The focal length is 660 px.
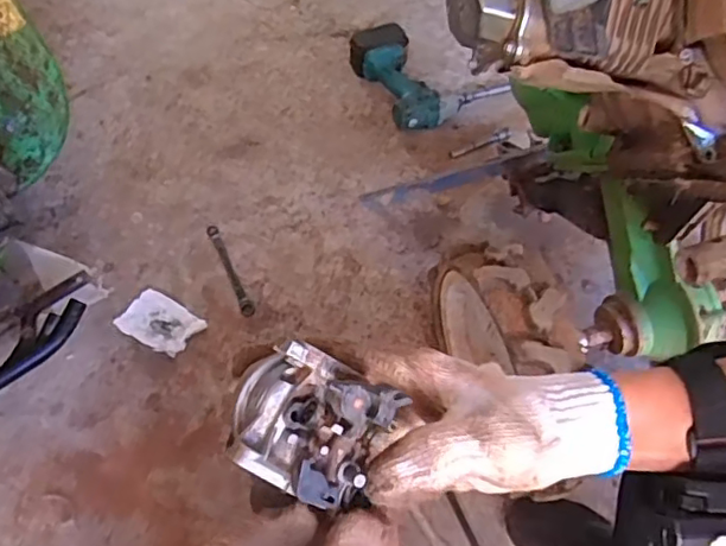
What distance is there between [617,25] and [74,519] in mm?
857

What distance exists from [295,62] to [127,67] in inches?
15.00

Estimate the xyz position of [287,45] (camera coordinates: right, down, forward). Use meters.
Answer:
(-0.178, -0.535, 1.556)

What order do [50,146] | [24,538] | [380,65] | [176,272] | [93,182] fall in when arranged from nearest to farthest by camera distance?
1. [24,538]
2. [50,146]
3. [176,272]
4. [93,182]
5. [380,65]

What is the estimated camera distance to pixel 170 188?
4.162 ft

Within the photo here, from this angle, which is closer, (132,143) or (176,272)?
(176,272)

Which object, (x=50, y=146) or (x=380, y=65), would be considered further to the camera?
(x=380, y=65)

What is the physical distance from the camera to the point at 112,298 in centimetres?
110.6

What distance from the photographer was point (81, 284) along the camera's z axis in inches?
41.26

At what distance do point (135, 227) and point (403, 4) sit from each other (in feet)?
3.105

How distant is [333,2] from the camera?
5.537 feet

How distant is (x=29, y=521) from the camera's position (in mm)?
875

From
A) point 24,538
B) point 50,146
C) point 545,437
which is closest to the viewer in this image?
point 545,437

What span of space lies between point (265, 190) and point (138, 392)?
451mm

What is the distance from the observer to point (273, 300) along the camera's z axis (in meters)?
1.080

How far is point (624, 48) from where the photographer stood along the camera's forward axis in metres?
0.527

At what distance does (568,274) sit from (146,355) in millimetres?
689

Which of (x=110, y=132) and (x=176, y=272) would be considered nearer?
(x=176, y=272)

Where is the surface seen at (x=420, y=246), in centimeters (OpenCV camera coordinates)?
(10.0, -4.6, 115.0)

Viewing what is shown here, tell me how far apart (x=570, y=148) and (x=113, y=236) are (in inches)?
31.56

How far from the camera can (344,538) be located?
276 millimetres

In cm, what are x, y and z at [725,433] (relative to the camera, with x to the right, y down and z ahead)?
(18.5, 8.2, 33.7)

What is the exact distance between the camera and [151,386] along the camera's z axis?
993mm
